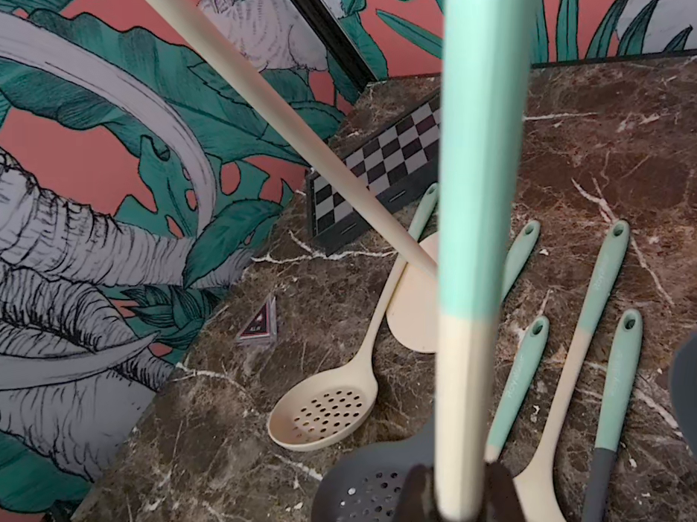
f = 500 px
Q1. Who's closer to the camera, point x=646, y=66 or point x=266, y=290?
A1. point x=646, y=66

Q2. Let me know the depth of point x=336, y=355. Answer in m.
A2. 0.570 meters

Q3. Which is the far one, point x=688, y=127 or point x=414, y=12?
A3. point x=414, y=12

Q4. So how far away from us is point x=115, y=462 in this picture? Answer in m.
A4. 0.718 meters

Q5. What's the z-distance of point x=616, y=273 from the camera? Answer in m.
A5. 0.394 meters

